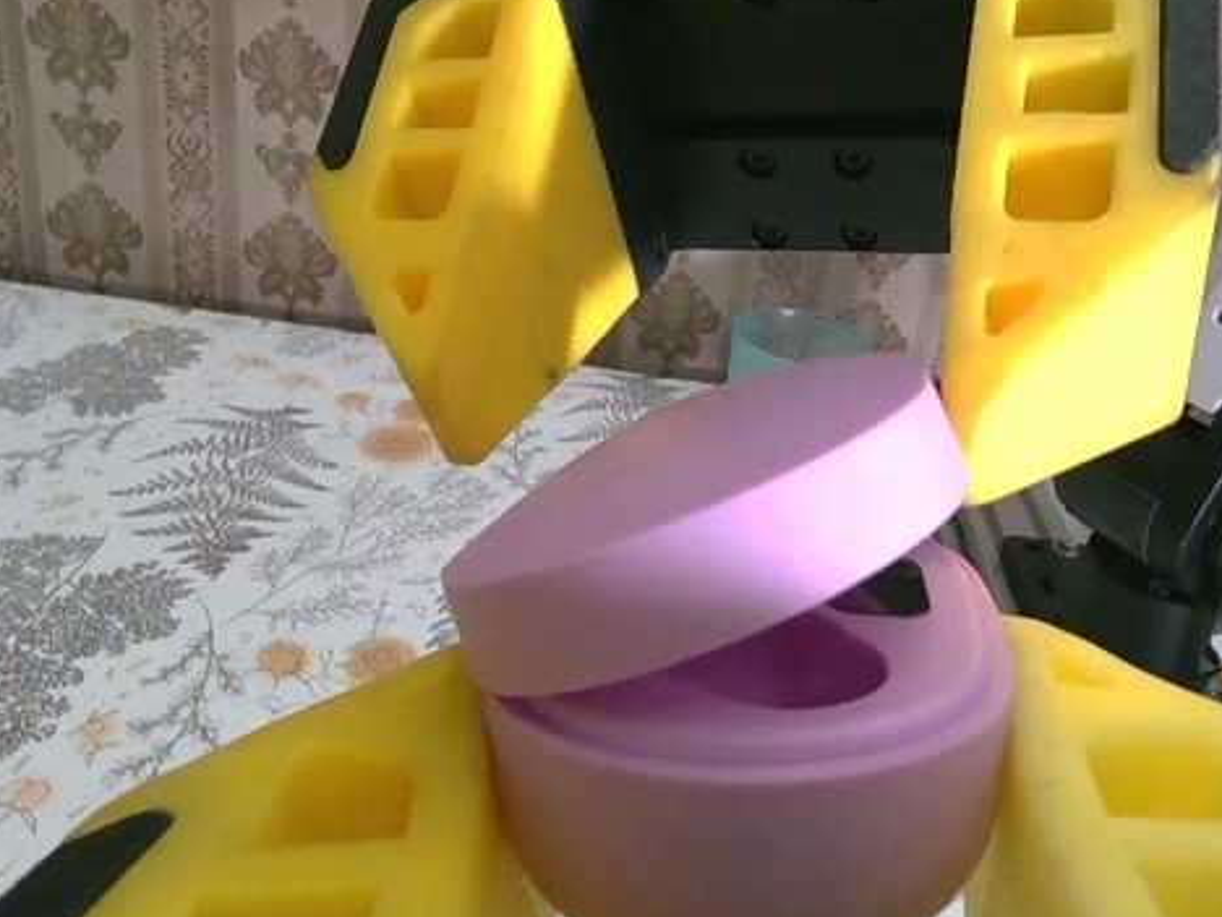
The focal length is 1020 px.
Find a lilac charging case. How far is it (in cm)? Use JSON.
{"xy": [740, 753], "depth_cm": 6.6}
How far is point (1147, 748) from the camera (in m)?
0.071
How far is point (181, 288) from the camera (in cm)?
74.6
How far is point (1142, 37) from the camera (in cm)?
10.7
